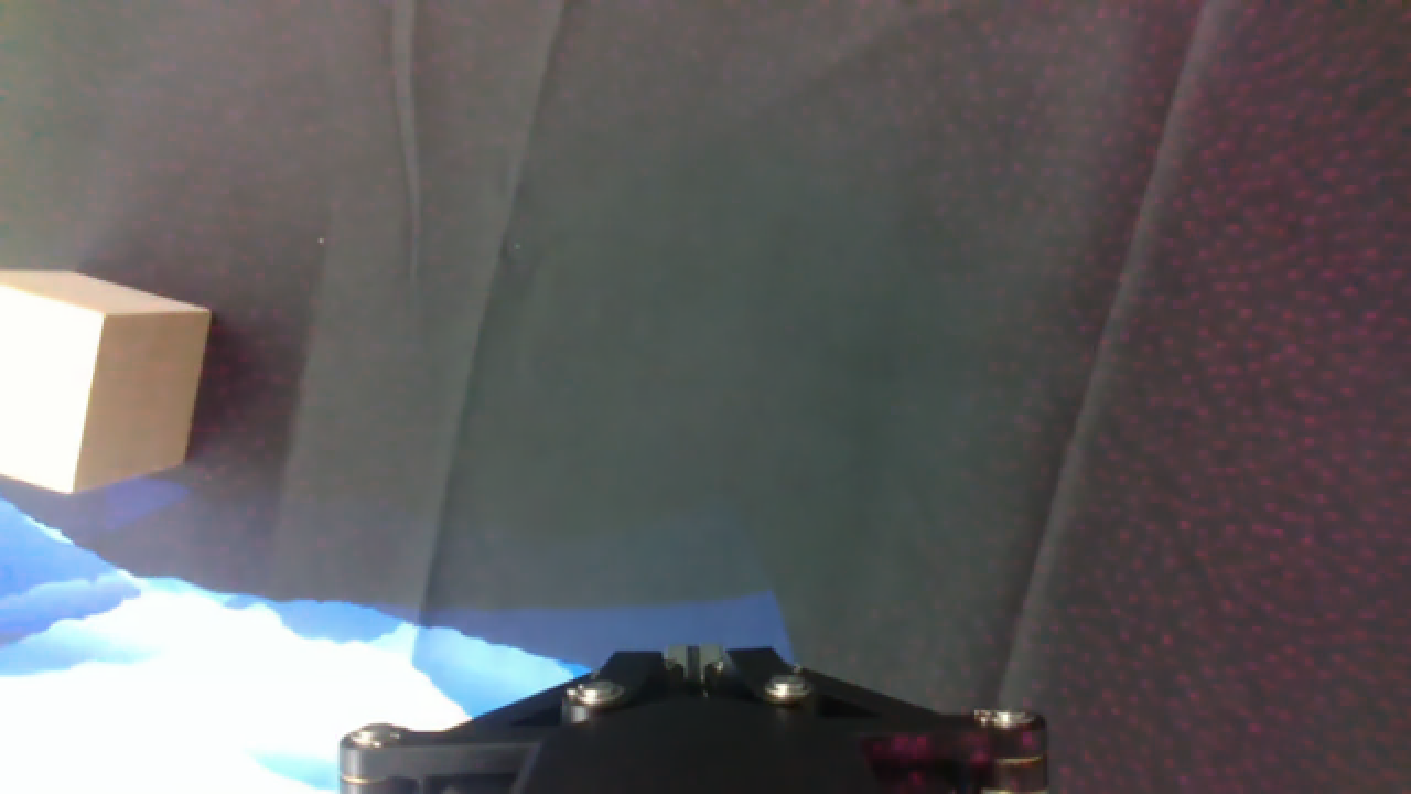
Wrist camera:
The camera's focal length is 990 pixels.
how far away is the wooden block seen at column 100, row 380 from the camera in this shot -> About 319 millimeters.
